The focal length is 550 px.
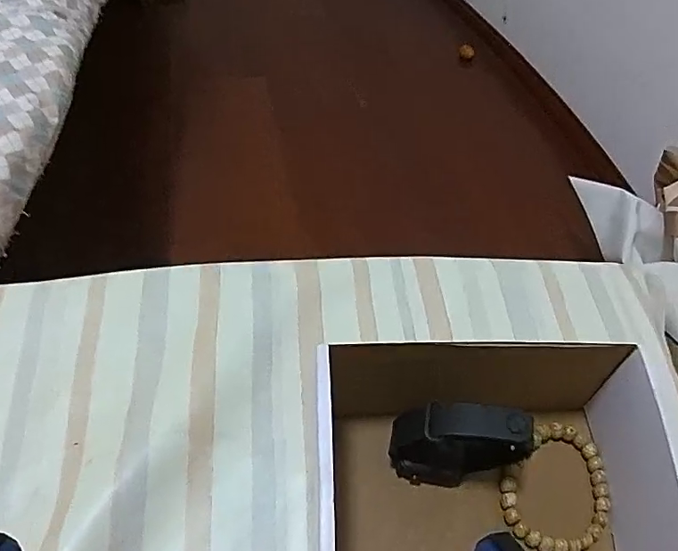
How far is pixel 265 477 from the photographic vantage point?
27.2cm

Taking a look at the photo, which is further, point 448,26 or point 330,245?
point 448,26

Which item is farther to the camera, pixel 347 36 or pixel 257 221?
pixel 347 36

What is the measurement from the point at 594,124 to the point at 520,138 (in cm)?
19.8

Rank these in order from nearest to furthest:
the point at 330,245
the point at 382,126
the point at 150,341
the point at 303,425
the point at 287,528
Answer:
the point at 287,528, the point at 303,425, the point at 150,341, the point at 330,245, the point at 382,126

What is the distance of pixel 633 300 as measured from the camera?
382 mm

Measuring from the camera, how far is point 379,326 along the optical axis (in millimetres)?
344

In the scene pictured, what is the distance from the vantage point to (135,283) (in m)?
0.35

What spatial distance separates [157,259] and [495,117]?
933 millimetres

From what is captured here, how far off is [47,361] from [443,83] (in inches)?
54.27

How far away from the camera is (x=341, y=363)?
0.26m

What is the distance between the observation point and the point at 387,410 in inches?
11.58

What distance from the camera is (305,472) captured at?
277 mm

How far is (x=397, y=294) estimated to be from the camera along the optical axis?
0.36 metres

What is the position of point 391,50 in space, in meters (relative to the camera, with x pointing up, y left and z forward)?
(0.687, -0.178, 1.567)

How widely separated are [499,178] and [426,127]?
224 millimetres

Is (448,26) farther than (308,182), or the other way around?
(448,26)

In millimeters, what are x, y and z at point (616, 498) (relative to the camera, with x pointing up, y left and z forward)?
(-117, -165, 267)

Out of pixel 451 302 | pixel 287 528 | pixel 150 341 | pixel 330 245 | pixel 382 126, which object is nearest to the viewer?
pixel 287 528

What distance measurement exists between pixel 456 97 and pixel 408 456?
130.6 cm

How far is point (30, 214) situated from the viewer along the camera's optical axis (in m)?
1.02

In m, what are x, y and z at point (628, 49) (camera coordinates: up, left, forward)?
(0.515, -0.644, 1.009)

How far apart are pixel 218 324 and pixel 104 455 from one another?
0.349 feet
